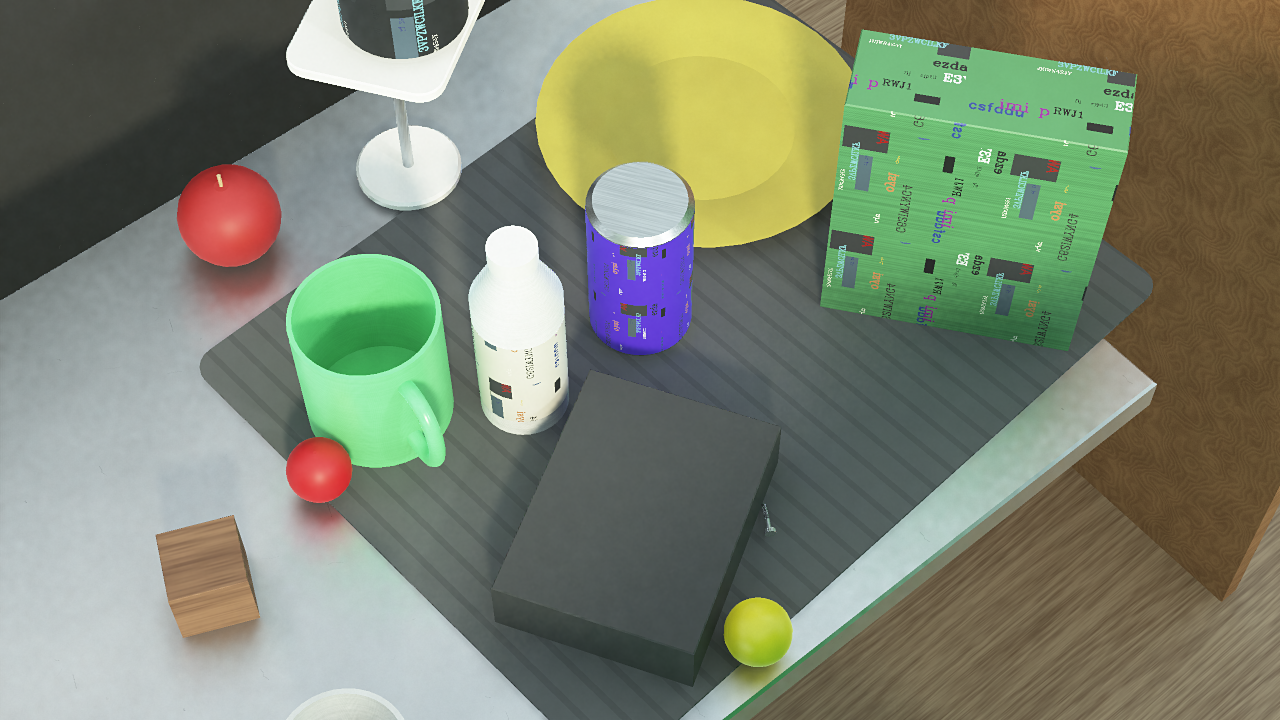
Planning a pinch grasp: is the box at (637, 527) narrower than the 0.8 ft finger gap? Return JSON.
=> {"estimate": true}
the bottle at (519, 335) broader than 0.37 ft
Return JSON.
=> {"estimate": false}
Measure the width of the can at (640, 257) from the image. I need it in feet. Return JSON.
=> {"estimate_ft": 0.2}
